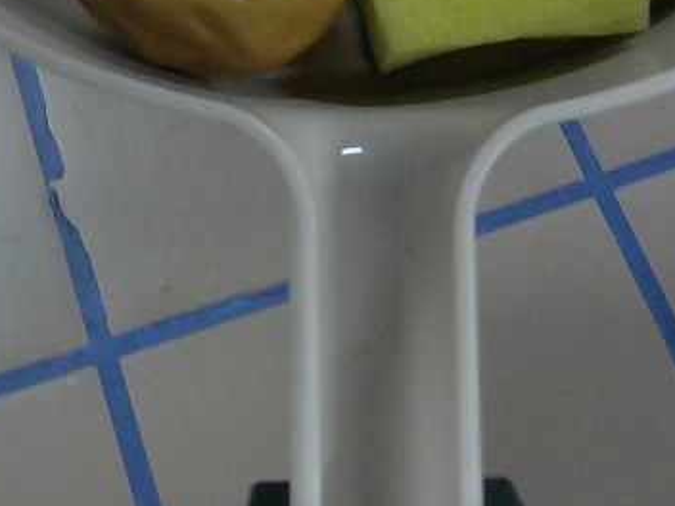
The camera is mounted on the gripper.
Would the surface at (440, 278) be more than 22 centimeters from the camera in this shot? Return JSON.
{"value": false}

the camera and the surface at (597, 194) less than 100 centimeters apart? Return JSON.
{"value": true}

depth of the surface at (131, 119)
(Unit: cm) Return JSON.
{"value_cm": 41.5}

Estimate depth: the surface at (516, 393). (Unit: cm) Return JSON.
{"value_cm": 39.0}

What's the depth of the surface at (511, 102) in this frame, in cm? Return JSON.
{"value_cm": 14.6}

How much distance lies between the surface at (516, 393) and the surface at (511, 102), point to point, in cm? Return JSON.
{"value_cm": 26.3}

